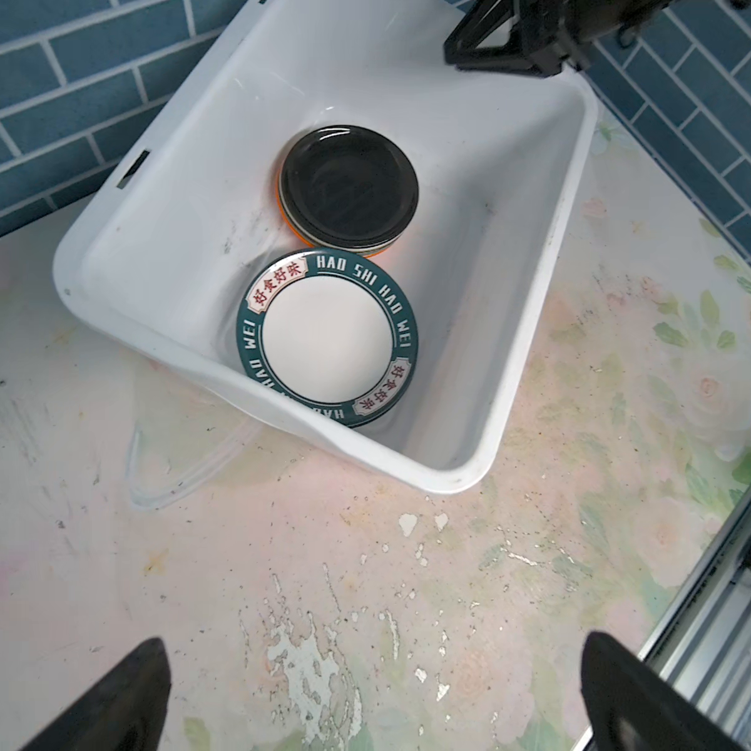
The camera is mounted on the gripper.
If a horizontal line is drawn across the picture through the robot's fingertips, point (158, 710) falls below it.
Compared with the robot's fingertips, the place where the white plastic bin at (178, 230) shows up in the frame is higher.
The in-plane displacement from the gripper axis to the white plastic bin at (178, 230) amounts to 156mm to the left and 56mm up.
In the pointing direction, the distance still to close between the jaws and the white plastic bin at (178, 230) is 314mm.
